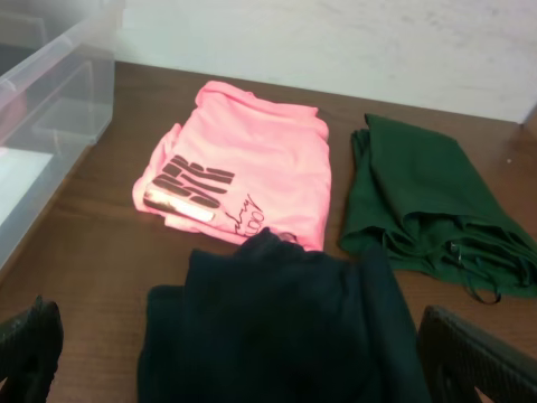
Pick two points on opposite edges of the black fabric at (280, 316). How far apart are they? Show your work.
True size ≈ 17.6 cm
Edge pixels: (148, 316), (410, 316)
Apparent size = 410 − 148 = 262 px
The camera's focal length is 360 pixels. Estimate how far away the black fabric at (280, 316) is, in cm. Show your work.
Distance from the camera = focal length × true size ÷ apparent size = 360 × 17.6 ÷ 262 = 24.2 cm
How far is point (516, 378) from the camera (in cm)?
6.3
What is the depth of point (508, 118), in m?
0.640
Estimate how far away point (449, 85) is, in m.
0.602
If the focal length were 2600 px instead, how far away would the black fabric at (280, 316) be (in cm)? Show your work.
Distance from the camera = focal length × true size ÷ apparent size = 2600 × 17.6 ÷ 262 = 174.7 cm
